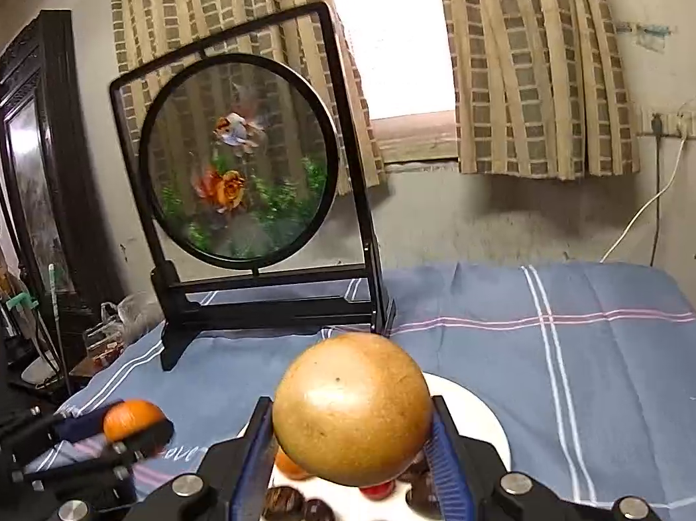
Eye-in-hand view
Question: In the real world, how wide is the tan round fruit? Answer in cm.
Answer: 5

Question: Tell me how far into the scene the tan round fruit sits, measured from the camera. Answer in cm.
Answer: 10

